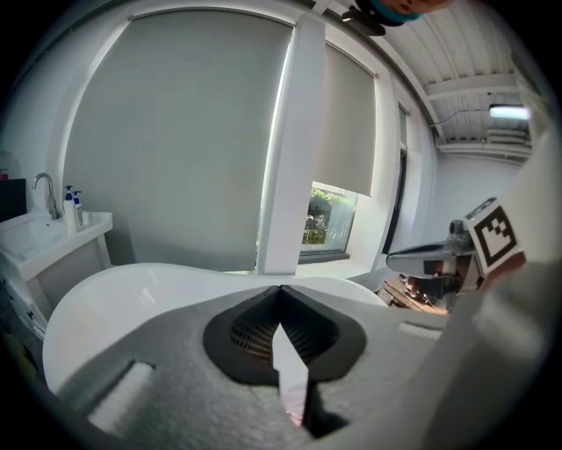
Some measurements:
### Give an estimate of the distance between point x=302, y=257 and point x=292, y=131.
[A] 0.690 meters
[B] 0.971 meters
B

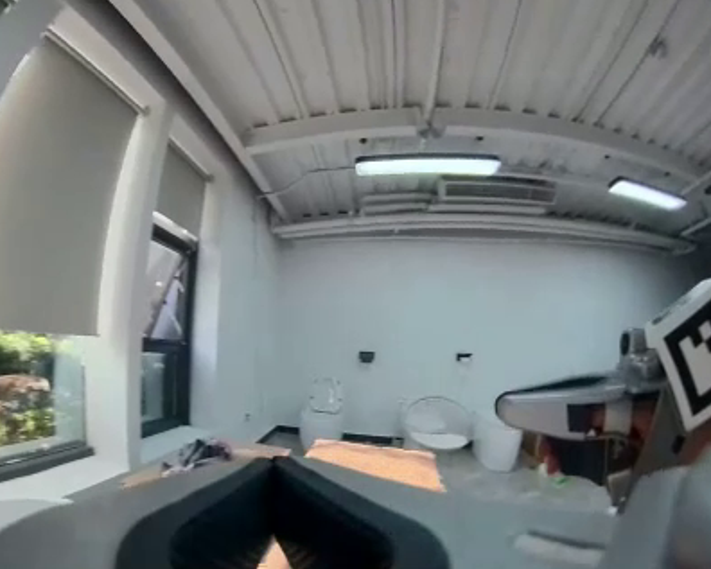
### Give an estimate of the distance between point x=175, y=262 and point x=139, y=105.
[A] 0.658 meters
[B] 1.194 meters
B

